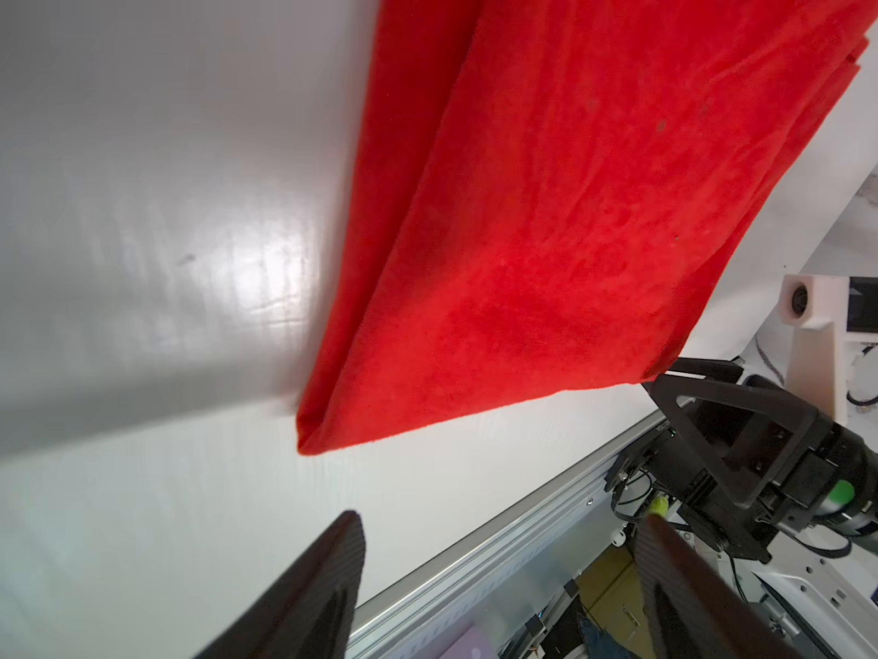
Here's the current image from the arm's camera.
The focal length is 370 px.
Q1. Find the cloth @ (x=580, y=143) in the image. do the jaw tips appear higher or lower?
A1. lower

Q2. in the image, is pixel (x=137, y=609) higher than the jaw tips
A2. no

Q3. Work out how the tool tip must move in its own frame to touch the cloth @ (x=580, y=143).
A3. right: 1.1 inches, up: 3.3 inches and forward: 2.4 inches

